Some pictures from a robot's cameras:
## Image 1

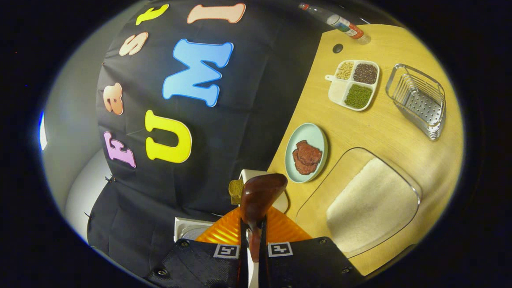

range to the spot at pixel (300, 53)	482 mm.
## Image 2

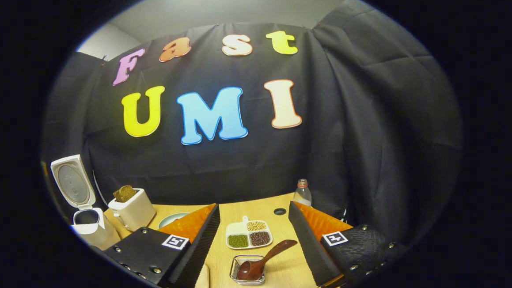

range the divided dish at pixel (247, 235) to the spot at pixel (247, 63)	922 mm.
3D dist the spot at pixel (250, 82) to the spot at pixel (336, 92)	489 mm.
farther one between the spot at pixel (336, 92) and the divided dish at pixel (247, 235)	The spot at pixel (336, 92).
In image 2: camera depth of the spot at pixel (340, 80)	630 mm.
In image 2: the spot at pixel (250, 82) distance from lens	699 mm.
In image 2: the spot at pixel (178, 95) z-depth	634 mm.
